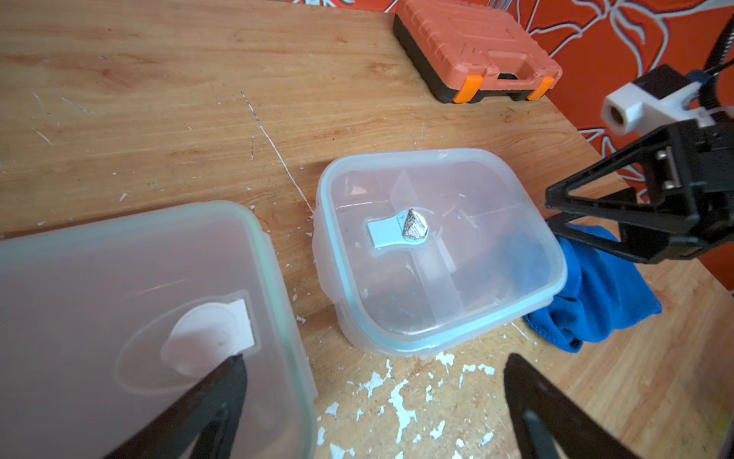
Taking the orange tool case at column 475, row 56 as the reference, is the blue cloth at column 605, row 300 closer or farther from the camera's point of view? closer
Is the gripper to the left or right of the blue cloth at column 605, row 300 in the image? left
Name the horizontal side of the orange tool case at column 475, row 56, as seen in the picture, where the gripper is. left
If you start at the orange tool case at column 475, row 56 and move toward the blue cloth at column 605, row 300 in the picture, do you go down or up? down
